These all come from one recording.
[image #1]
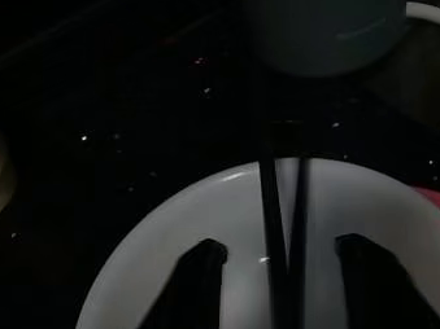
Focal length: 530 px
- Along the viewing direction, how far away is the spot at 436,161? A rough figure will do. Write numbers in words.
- Twenty-eight centimetres.
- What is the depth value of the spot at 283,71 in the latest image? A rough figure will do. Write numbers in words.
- Thirty-five centimetres.
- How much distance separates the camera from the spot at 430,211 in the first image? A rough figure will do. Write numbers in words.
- Nineteen centimetres.
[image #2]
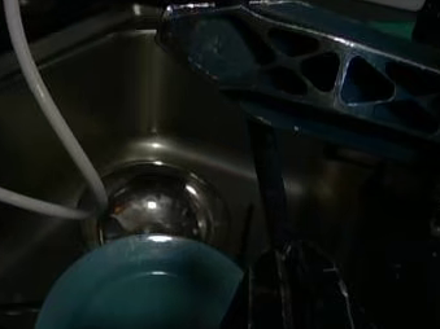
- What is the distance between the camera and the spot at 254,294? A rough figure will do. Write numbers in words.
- Nine centimetres.
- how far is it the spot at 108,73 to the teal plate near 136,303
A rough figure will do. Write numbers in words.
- Twenty-eight centimetres.
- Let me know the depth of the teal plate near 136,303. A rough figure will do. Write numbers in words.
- Forty-seven centimetres.
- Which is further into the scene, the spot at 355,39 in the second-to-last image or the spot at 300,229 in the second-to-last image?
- The spot at 355,39 in the second-to-last image.
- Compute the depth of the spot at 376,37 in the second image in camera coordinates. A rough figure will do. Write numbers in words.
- Eleven centimetres.
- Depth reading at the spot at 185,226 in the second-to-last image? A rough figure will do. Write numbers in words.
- Twenty-four centimetres.
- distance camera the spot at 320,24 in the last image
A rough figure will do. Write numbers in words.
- Eleven centimetres.
